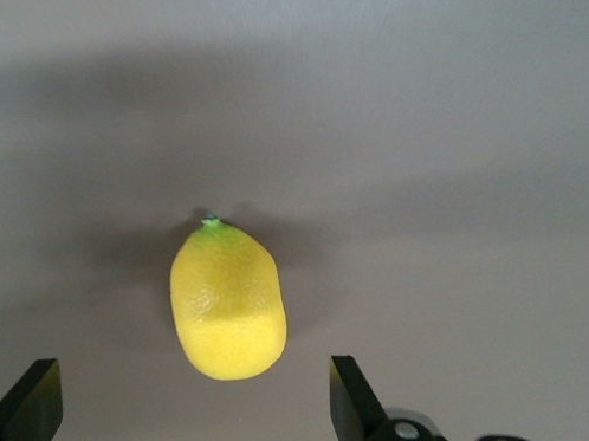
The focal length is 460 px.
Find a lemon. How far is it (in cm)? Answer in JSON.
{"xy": [226, 300], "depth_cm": 21.5}
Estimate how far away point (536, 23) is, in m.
0.217
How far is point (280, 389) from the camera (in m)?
0.298
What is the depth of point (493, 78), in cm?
22.7
